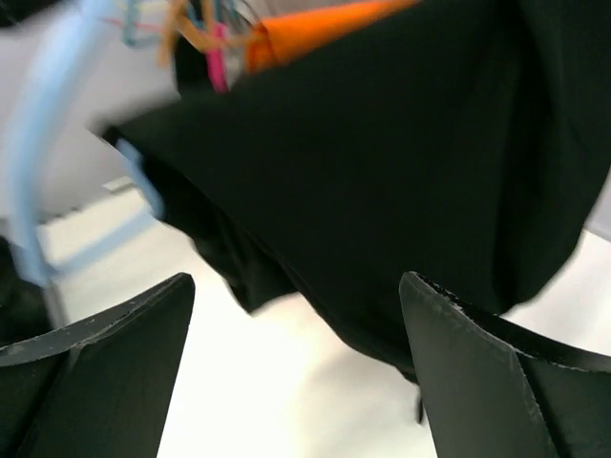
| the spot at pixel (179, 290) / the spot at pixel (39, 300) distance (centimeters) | 51.7 |
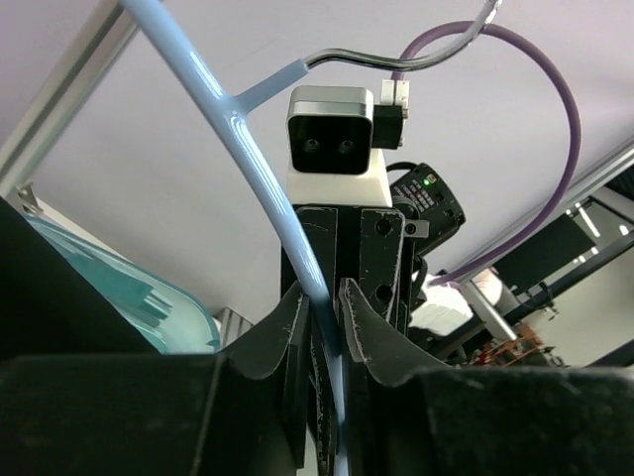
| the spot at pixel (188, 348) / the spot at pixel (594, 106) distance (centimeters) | 81.9 |
